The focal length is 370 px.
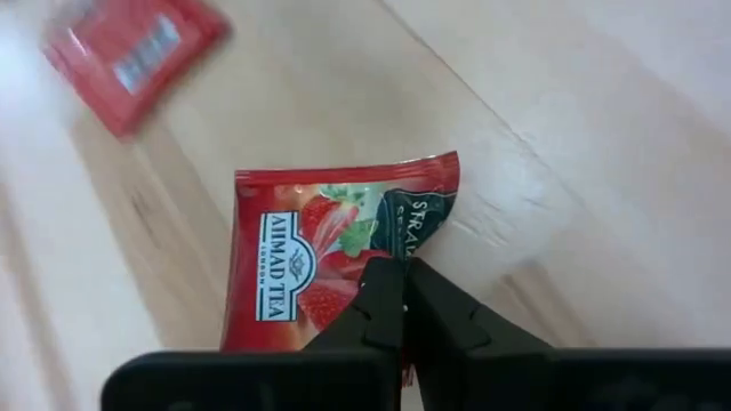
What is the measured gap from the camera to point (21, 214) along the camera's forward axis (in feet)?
0.486

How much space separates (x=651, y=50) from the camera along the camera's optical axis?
0.109 m

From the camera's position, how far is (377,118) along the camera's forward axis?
0.123 metres

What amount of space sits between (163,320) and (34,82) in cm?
13.1

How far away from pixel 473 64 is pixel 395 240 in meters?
0.063

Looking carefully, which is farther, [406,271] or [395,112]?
[395,112]

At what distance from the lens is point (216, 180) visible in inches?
5.17

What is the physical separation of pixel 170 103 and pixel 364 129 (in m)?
0.081

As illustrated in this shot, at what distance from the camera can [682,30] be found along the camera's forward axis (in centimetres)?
10.8

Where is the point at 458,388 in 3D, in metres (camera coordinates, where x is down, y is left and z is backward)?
(0.030, -0.015, -0.061)

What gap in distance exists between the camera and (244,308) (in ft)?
0.359

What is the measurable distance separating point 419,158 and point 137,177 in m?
0.106

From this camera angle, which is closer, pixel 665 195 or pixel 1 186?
pixel 665 195

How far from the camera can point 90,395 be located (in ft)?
0.400

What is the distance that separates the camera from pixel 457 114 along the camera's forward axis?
0.117 metres

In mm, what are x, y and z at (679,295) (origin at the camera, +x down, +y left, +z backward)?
(22, -79, -93)

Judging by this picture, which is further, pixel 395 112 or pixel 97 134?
pixel 97 134
